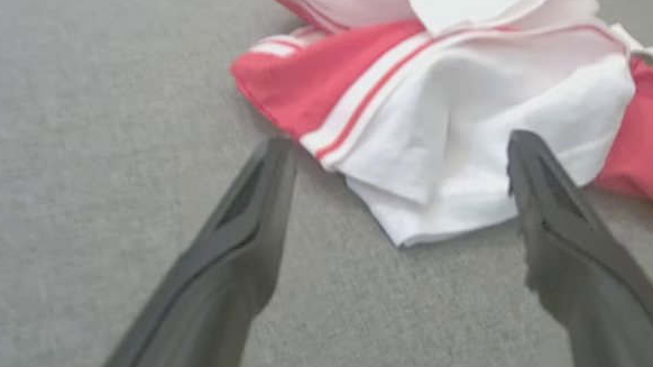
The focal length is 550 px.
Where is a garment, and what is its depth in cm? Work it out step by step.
Pixel: (463, 100)
Endpoints: (234, 79), (618, 128)
Span in the image = √((618 - 234)² + (128 - 79)²) = 387 px
Actual span ≈ 15.3 cm
Depth = focal length × actual span / span in the image = 550 × 15.3 / 387 = 21.7 cm
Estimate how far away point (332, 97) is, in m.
0.208
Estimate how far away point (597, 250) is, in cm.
7.5
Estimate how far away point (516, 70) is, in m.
0.213
